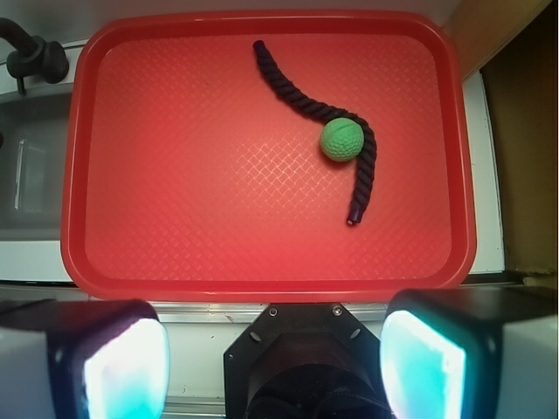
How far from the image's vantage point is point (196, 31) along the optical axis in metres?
0.312

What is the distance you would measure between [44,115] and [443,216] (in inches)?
18.27

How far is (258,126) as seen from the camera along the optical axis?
303 mm

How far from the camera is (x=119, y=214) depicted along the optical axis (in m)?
0.297

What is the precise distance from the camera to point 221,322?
294mm

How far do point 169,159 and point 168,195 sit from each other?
3.9 cm

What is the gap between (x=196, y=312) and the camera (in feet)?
0.968

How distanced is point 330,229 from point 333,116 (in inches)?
4.51

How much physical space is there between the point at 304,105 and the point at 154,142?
0.163 metres

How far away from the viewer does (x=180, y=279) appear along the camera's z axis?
0.945 feet

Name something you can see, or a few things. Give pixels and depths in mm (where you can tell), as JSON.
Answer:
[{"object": "ball", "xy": [341, 140], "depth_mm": 269}, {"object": "rope", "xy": [293, 92]}, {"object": "tray", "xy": [175, 218], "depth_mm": 295}]

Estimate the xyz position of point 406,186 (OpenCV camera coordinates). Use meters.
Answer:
(0.145, -0.028, 0.292)

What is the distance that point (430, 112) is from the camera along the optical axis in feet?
0.981

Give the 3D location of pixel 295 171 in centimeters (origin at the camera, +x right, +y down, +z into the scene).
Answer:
(3.1, -4.3, 29.7)

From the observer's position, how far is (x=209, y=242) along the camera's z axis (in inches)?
11.46
